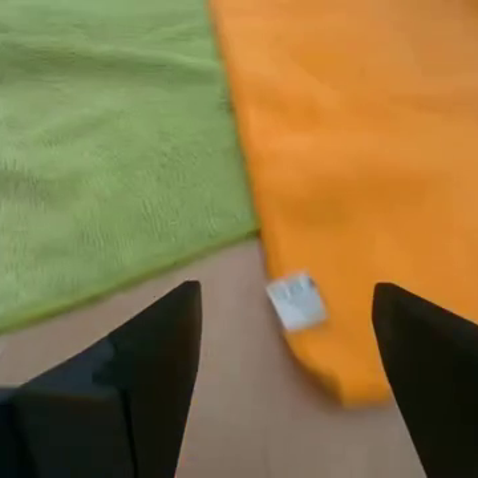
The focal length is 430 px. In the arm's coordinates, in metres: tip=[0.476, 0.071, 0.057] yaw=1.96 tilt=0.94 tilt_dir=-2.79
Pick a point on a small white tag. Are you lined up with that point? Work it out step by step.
Small white tag: at (291, 291)
Spot straight below the gripper: (260, 380)
Offset right in the picture ~ 0.013 m
Offset up in the picture ~ 0.036 m
Picture right, in the arm's axes = (cos(yaw), sin(yaw)) = (cos(1.96), sin(1.96)) = (-0.379, 0.925)
Picture up, in the arm's axes = (-sin(yaw), cos(yaw)) = (-0.925, -0.379)
Move = offset right * picture right + offset up * picture up = 0.013 * (-0.379, 0.925) + 0.036 * (-0.925, -0.379) = (-0.038, -0.002) m
New position = tip + move = (0.476, 0.071) + (-0.038, -0.002) = (0.438, 0.069) m
Length of the move = sqrt((-0.038)**2 + (-0.002)**2) = 0.038 m
Lined up (within 0.02 m)? 0.038 >= 0.02, so no
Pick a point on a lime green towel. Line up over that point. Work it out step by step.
Lime green towel: at (29, 166)
Spot straight below the gripper: (260, 380)
Offset right in the picture ~ -0.105 m
Offset up in the picture ~ 0.092 m
Picture right, in the arm's axes = (cos(yaw), sin(yaw)) = (cos(1.96), sin(1.96)) = (-0.379, 0.925)
Picture up, in the arm's axes = (-sin(yaw), cos(yaw)) = (-0.925, -0.379)
Move = offset right * picture right + offset up * picture up = -0.105 * (-0.379, 0.925) + 0.092 * (-0.925, -0.379) = (-0.045, -0.132) m
New position = tip + move = (0.476, 0.071) + (-0.045, -0.132) = (0.431, -0.061) m
Length of the move = sqrt((-0.045)**2 + (-0.132)**2) = 0.139 m
Lined up before moving (within 0.02 m)? 0.139 >= 0.02, so no
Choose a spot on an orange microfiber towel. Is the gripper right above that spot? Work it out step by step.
Orange microfiber towel: at (450, 120)
Spot straight below the gripper: (260, 380)
Offset right in the picture ~ 0.105 m
Offset up in the picture ~ 0.137 m
Picture right, in the arm's axes = (cos(yaw), sin(yaw)) = (cos(1.96), sin(1.96)) = (-0.379, 0.925)
Picture up, in the arm's axes = (-sin(yaw), cos(yaw)) = (-0.925, -0.379)
Move = offset right * picture right + offset up * picture up = 0.105 * (-0.379, 0.925) + 0.137 * (-0.925, -0.379) = (-0.167, 0.045) m
New position = tip + move = (0.476, 0.071) + (-0.167, 0.045) = (0.309, 0.116) m
Length of the move = sqrt((-0.167)**2 + 0.045**2) = 0.173 m
Lined up (within 0.02 m)? 0.173 >= 0.02, so no
